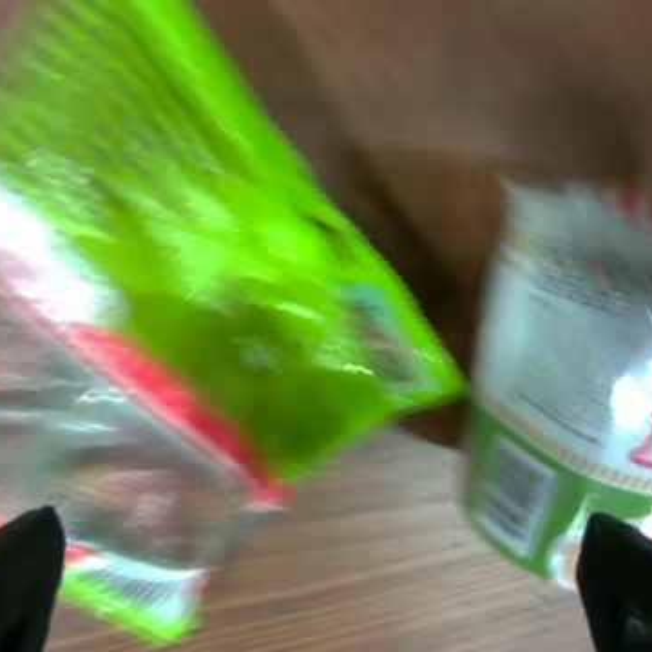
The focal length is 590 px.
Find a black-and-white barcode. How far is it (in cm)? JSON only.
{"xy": [517, 491], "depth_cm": 17.8}
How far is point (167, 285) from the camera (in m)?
0.143
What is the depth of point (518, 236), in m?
0.156
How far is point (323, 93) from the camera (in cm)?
17.5
